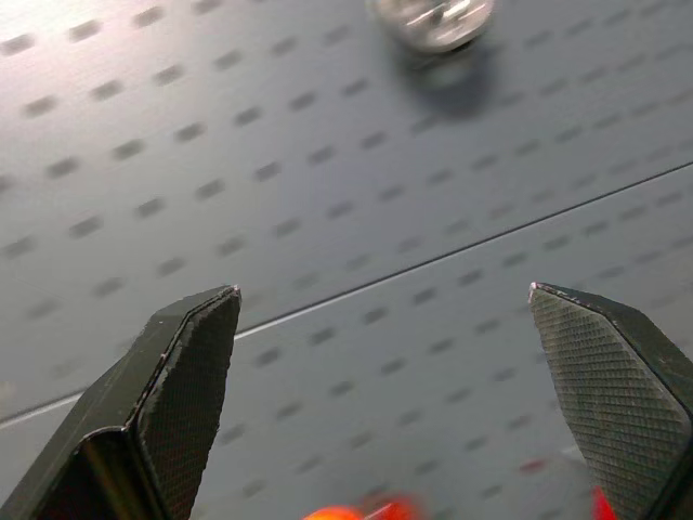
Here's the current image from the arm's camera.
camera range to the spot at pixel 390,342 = 7.9 inches.
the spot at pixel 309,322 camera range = 7.6 inches.
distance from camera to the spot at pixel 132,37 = 6.9 inches.
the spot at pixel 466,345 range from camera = 8.1 inches.
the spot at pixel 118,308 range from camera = 7.0 inches.
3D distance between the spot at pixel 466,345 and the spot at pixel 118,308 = 6.2 inches.
